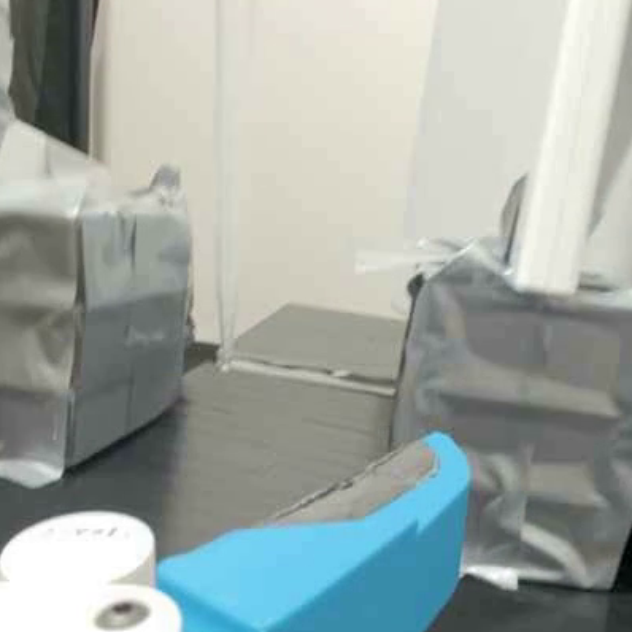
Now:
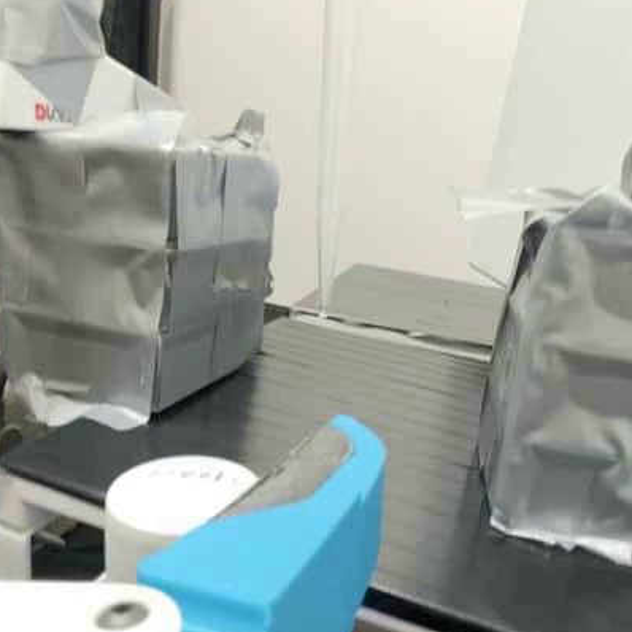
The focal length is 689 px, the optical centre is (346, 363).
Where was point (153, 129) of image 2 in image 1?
[58, 195]
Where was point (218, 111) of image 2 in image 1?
[150, 157]
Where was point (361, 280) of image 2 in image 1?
[288, 320]
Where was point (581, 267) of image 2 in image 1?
[454, 318]
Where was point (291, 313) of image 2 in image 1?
[216, 358]
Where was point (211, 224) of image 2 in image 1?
[122, 282]
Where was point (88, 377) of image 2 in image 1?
[1, 435]
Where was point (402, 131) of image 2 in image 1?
[331, 174]
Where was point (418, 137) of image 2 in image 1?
[347, 180]
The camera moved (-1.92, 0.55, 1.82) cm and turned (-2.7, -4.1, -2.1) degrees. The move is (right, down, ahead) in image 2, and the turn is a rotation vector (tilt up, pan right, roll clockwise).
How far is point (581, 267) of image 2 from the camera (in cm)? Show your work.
Same point in image 1: (454, 318)
Lens distortion: small
With the camera's turn undone = (454, 318) rotated by (2.7, 4.1, 2.1) degrees = (508, 289)
Parallax in x = 508 - 581 = -73 px
Pixels from centre = 508 - 346 = 162 px
Depth = (focal length * move right - pixels from centre * move ahead) / parallax = (689 * (-1.92) - 162 * 1.82) / (-73) = (-1322.88 - 294.84) / (-73) = -1617.72 / (-73) = 22.2 cm
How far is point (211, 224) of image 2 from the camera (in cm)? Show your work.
Same point in image 1: (122, 282)
Lens distortion: small
With the camera's turn undone = (122, 282) rotated by (2.7, 4.1, 2.1) degrees = (178, 244)
Parallax in x = 178 - 211 = -33 px
Pixels from centre = 178 - 346 = -168 px
Depth = (focal length * move right - pixels from centre * move ahead) / parallax = (689 * (-1.92) - (-168) * 1.82) / (-33) = (-1322.88 - (-305.76)) / (-33) = -1017.12 / (-33) = 30.8 cm
